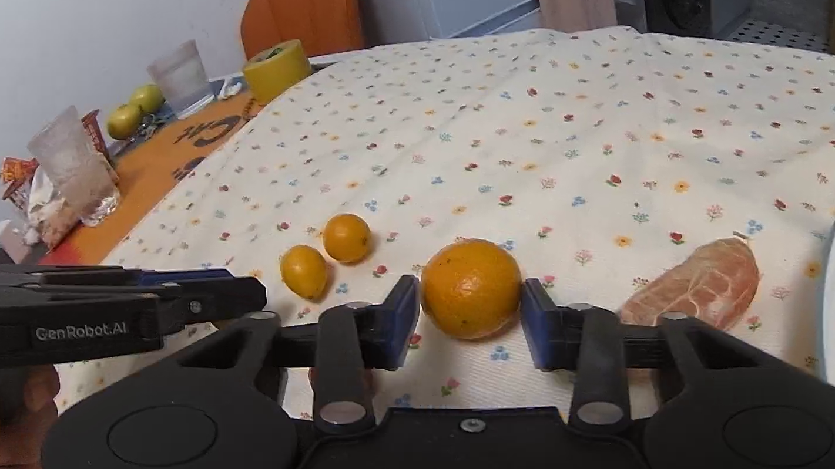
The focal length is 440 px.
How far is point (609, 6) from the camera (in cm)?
113.7
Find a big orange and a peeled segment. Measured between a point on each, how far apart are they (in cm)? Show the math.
Big orange: at (471, 283), depth ~ 13.7 cm
Peeled segment: at (713, 286), depth ~ 13.5 cm
Offset in the image plane ~ 8.5 cm
Depth offset = 13.7 - 13.5 = 0.2 cm
Total distance = sqrt(offset in the image plane**2 + depth offset**2) = sqrt(8.5**2 + 0.2**2) = 8.5 cm
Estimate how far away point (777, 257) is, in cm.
15.3
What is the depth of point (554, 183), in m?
0.23
